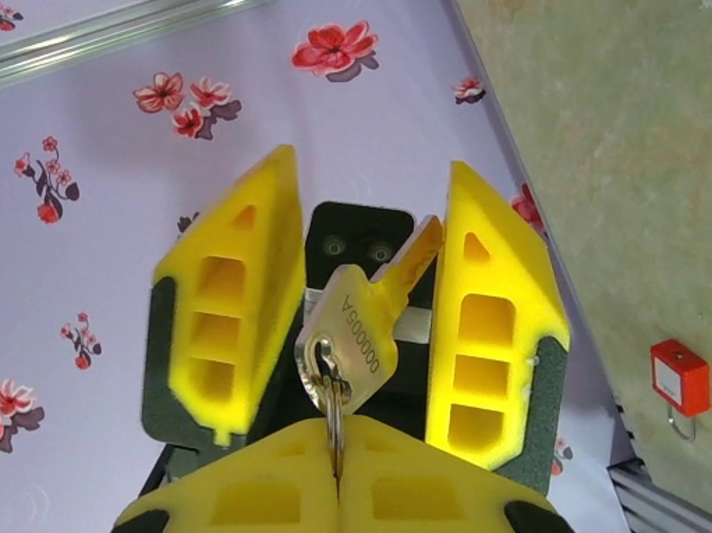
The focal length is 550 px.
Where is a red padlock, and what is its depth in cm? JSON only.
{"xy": [679, 372], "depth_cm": 40.7}
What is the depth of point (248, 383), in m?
0.118
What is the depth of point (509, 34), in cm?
53.8
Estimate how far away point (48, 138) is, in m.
0.722
